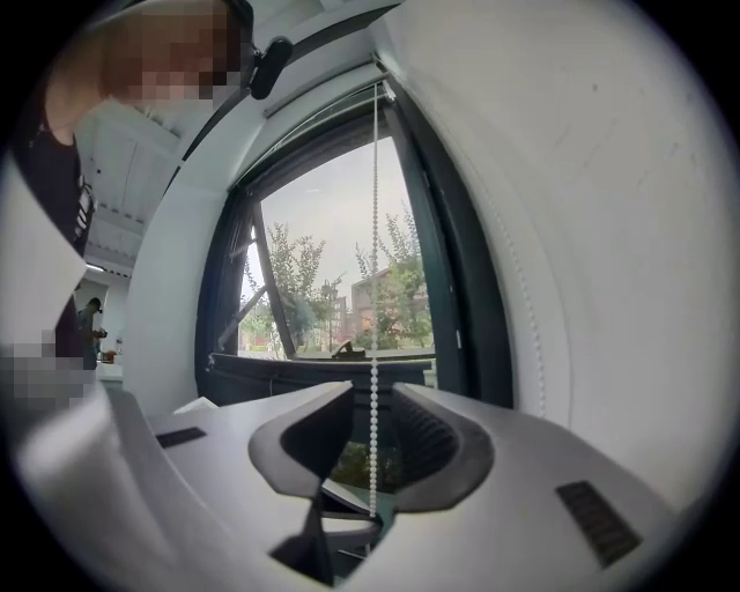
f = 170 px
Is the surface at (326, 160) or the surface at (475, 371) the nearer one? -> the surface at (475, 371)
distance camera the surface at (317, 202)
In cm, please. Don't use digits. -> fifty-eight centimetres
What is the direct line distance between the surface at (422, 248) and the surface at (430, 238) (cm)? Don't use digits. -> two centimetres
